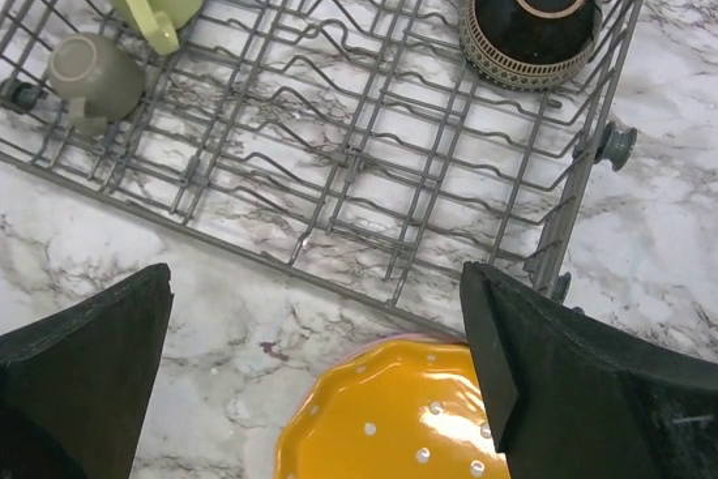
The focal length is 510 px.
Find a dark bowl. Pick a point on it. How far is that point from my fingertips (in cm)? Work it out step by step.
Where the fingertips would meet: pixel (317, 278), depth: about 14.9 cm
Dark bowl: pixel (530, 18), depth: about 36.7 cm
Forward = object depth - fingertip depth = 36.7 - 14.9 = 21.8 cm
Right of the fingertips: about 14.5 cm
Down from the fingertips: about -15.9 cm
Total distance = sqrt(forward^2 + right^2 + down^2) = sqrt(21.8^2 + 14.5^2 + (-15.9)^2) = 30.6 cm
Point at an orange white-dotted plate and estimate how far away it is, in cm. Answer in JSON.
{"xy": [388, 441], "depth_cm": 34.1}
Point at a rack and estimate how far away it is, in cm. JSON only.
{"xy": [321, 136], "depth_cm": 43.9}
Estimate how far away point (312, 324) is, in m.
0.41
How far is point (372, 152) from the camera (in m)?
0.43
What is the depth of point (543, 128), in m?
0.42
